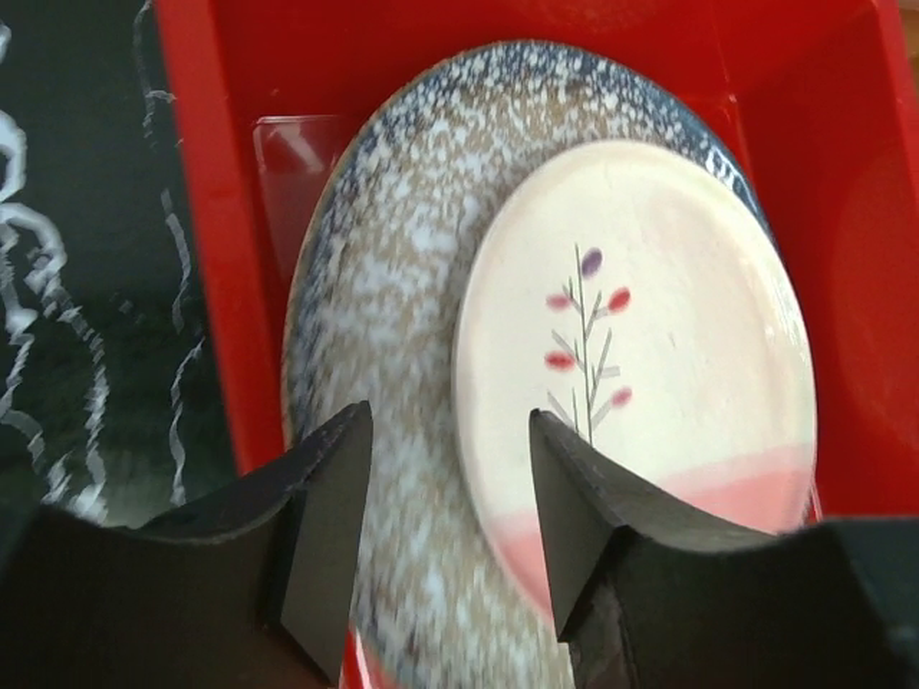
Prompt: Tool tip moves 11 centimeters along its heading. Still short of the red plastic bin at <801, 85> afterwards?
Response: yes

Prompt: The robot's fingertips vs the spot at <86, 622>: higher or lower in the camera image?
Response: higher

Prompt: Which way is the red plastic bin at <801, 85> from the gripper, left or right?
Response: right

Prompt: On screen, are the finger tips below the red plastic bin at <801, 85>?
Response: yes

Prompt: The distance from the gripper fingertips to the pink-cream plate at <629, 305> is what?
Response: 4.5 inches

